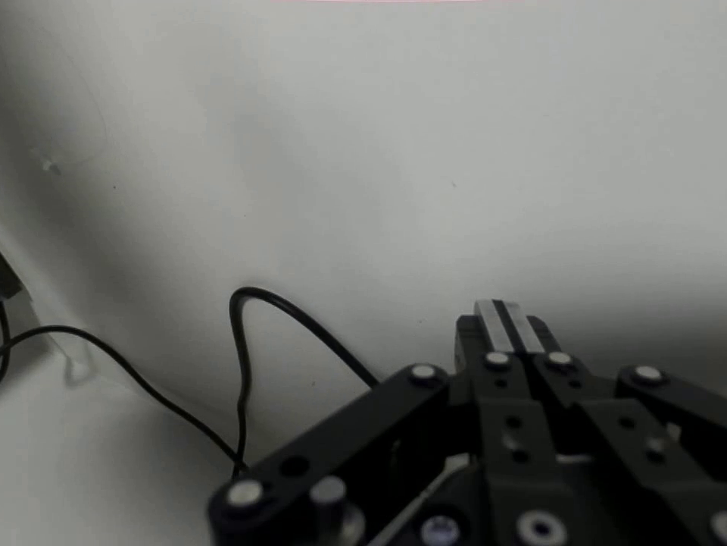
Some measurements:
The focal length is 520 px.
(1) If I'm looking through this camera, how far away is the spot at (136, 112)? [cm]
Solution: 30.3cm
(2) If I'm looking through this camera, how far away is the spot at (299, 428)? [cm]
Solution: 47.2cm
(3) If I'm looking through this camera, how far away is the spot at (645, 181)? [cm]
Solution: 17.7cm
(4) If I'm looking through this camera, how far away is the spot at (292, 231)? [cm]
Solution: 29.7cm
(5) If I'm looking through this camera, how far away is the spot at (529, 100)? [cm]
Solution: 18.1cm
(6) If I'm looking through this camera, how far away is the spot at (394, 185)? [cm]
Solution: 23.8cm
